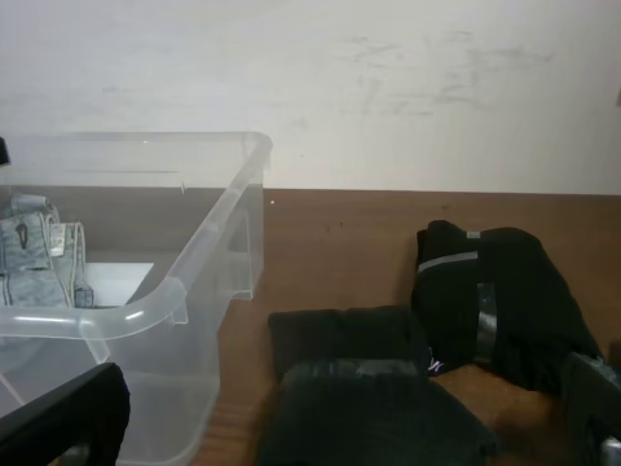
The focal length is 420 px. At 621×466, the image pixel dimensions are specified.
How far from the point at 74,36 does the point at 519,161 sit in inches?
24.70

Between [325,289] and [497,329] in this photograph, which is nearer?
[497,329]

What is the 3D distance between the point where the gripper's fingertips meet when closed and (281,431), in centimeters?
16.7

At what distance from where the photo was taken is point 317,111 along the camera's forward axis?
0.575 m

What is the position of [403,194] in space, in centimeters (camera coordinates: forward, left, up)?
(60.8, -13.5, 5.6)

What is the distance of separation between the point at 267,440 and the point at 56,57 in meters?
0.590

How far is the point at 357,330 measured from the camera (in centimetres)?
31.0

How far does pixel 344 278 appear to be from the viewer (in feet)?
1.414

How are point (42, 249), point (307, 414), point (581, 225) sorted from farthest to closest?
point (581, 225), point (42, 249), point (307, 414)

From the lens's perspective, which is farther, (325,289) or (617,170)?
(617,170)

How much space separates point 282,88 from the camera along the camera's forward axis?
56.4cm

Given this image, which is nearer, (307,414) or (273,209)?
(307,414)

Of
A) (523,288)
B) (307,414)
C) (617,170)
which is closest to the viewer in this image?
(307,414)

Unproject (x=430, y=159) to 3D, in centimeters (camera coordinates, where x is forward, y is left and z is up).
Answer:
(59.0, -17.0, 10.4)

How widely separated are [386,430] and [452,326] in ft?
0.338

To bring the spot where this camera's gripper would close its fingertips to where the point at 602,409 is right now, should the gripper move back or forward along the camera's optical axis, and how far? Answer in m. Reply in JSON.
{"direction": "back", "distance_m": 0.024}

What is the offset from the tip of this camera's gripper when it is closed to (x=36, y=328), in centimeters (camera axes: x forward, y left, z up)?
(8.4, 11.8, -0.5)

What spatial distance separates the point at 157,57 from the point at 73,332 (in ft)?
1.598

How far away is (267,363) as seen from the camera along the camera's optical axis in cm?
33.5

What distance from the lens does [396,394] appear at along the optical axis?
25.7cm

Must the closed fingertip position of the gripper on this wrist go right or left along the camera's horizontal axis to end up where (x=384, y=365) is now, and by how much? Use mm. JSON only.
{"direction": "right", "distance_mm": 47}

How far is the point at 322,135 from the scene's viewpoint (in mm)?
591

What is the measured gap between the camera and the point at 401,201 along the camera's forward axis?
58.6cm

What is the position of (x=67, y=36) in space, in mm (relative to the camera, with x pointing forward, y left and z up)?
(565, 322, 261)

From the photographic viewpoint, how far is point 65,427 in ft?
0.246

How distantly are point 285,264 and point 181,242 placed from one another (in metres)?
0.118

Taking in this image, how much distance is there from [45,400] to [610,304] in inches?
17.71
